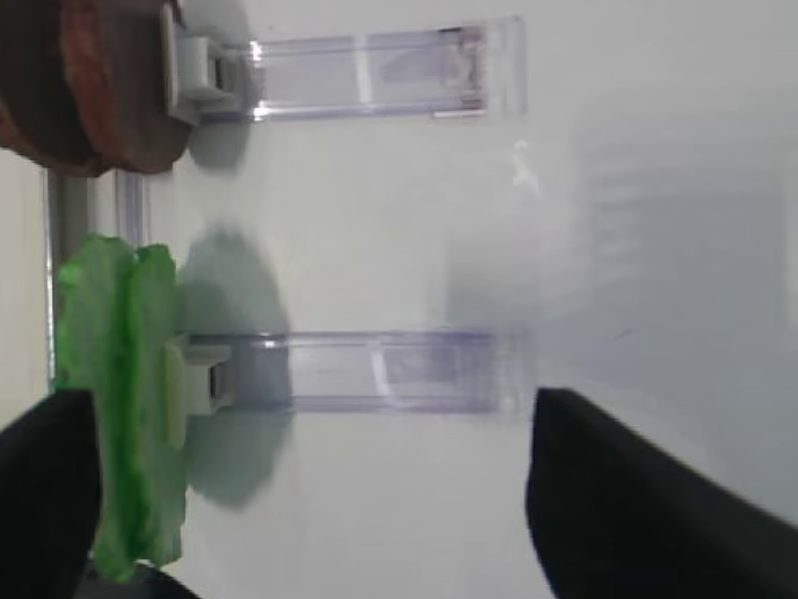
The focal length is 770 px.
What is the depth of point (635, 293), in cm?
30.9
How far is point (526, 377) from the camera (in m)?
0.318
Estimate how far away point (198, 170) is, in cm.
34.1
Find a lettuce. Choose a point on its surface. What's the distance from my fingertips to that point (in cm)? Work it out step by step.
Where the fingertips would meet: at (312, 438), depth: about 12.2 cm
Lettuce: at (129, 401), depth: about 24.7 cm
Ahead = object depth - fingertip depth = 24.7 - 12.2 = 12.5 cm
Right of the fingertips: about -5.9 cm
Down from the fingertips: about 1.4 cm
Straight-line distance = sqrt(ahead^2 + right^2 + down^2) = sqrt(12.5^2 + (-5.9)^2 + 1.4^2) = 13.9 cm
